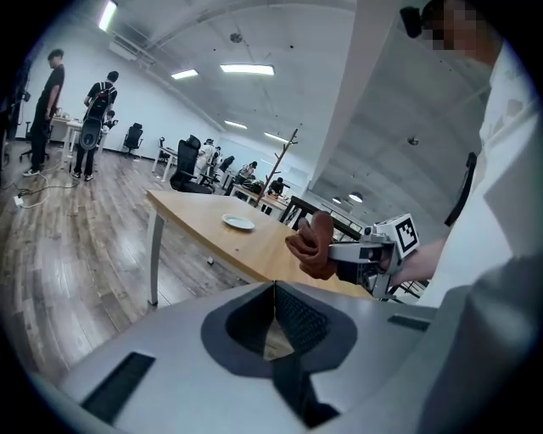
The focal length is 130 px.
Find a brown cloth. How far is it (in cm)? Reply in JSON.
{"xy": [311, 240], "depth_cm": 18.4}
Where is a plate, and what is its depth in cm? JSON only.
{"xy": [229, 219], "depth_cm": 57.5}
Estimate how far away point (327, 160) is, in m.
2.77
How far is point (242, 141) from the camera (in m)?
5.61
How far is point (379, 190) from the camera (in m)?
4.26
